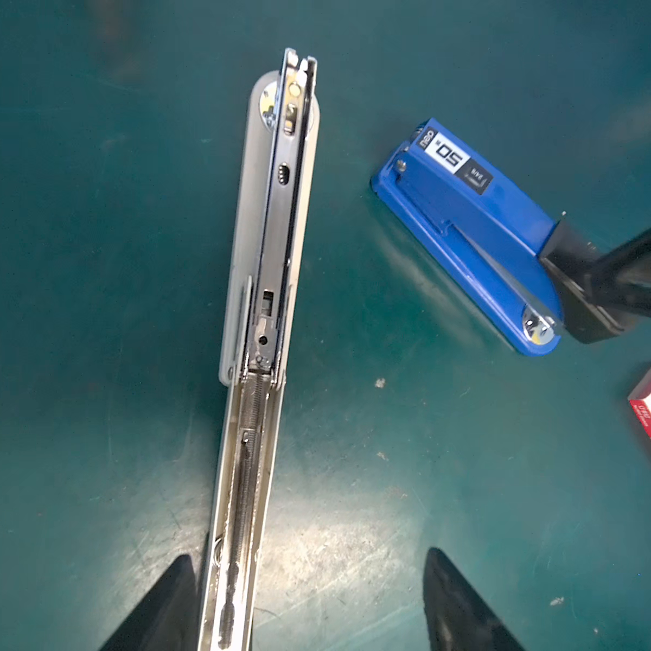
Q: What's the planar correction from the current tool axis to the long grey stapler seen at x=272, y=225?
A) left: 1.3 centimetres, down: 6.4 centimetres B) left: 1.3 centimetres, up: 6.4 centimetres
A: B
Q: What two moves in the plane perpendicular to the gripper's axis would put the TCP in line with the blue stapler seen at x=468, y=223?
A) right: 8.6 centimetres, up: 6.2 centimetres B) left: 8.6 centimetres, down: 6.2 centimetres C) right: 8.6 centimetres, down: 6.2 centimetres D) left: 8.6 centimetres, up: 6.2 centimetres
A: A
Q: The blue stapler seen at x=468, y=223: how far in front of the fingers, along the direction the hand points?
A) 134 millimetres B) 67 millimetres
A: A
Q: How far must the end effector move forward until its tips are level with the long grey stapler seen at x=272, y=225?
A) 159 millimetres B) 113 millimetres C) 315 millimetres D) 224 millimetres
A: B
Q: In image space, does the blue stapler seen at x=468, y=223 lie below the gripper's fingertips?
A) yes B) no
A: B
